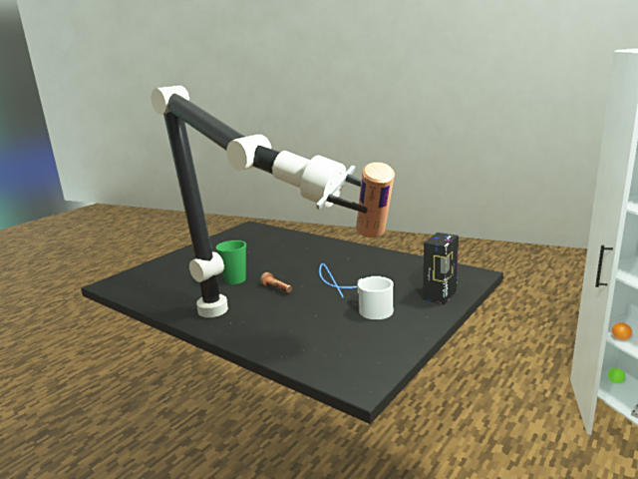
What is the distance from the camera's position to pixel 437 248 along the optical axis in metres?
1.260

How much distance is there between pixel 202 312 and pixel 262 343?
0.712ft

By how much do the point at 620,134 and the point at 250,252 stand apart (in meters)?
1.257

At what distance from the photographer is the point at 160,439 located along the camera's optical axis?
6.550ft

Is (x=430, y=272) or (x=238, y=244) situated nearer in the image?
(x=430, y=272)

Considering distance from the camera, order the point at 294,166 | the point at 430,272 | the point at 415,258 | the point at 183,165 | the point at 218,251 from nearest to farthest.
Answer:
the point at 294,166, the point at 183,165, the point at 430,272, the point at 218,251, the point at 415,258

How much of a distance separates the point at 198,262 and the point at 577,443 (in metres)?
1.533

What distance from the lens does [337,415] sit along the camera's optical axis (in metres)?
2.066

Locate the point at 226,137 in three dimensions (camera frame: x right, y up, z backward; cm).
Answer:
(-18.1, 20.0, -99.6)

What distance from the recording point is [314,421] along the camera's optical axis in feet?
6.696

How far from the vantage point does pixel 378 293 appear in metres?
1.225

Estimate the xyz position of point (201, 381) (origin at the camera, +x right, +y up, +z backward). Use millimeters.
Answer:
(-539, -654, -2339)

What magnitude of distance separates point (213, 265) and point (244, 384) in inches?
46.49

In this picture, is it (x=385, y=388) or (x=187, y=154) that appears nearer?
(x=385, y=388)

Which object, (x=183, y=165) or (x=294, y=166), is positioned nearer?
(x=294, y=166)

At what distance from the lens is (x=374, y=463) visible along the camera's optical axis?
1.816 meters

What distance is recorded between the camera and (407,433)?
1.947 meters

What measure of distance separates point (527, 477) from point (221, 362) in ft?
4.647

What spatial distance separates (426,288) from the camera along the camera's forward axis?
131.5 centimetres

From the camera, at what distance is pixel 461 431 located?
1940mm

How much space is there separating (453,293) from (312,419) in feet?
3.264

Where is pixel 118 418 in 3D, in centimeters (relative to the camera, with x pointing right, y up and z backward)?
(-84.2, -75.0, -213.0)

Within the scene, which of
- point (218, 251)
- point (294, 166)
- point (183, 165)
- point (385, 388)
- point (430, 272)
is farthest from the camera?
point (218, 251)
